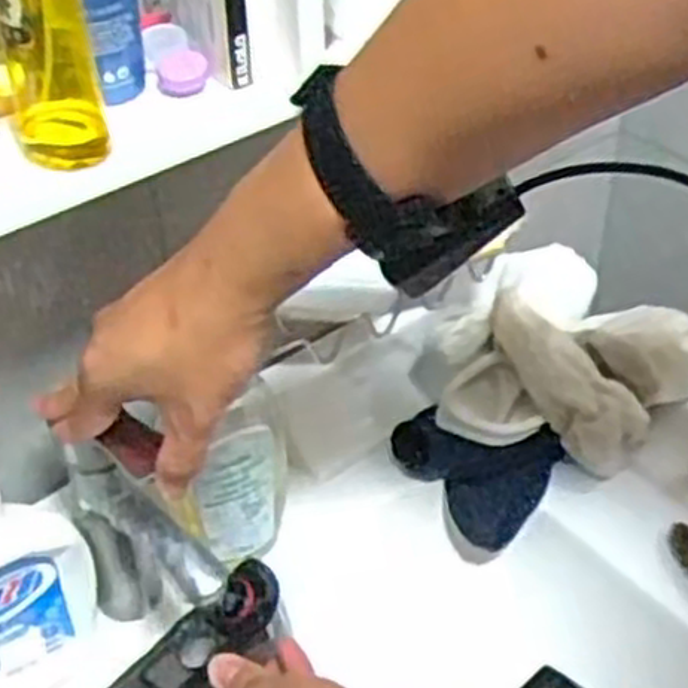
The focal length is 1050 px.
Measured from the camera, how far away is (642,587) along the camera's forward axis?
748 mm

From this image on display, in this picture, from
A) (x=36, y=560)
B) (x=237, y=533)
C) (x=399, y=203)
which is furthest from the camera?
(x=237, y=533)

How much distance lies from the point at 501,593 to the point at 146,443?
32.0 cm

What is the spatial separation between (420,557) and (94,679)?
248 millimetres

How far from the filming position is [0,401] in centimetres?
66.0

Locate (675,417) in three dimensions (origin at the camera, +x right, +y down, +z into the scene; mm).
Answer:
(242, 53, 791)

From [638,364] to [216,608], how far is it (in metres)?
0.36

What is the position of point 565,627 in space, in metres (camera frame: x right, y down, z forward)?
(0.151, 0.194, 0.747)

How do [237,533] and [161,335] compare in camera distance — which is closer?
[161,335]

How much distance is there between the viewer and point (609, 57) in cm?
34.6

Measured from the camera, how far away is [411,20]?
1.238 feet

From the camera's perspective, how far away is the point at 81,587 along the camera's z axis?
0.67m

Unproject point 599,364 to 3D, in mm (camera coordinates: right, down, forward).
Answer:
(185, 14, 777)

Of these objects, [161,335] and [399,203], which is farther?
[161,335]

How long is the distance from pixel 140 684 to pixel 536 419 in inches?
13.18

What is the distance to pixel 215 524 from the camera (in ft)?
2.34

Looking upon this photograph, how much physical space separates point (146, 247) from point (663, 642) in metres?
0.43

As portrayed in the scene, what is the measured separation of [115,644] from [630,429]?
1.292 feet

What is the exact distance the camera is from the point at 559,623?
2.459 ft

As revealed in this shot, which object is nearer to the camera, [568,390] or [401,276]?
[401,276]

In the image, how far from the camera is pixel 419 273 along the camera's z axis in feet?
1.58

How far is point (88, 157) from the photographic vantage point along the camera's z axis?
47.4cm

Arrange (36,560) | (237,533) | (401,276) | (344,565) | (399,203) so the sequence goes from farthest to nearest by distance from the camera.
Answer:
(344,565) → (237,533) → (36,560) → (401,276) → (399,203)
